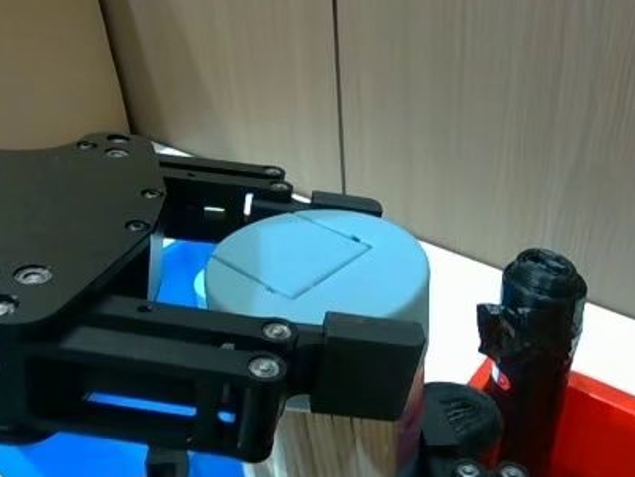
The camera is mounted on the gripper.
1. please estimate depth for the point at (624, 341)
0.509 m
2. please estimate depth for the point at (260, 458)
0.113 m
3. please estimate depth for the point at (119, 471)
0.419 m
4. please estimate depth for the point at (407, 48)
0.546 m
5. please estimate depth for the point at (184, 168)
0.167 m
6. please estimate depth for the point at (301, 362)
0.116 m
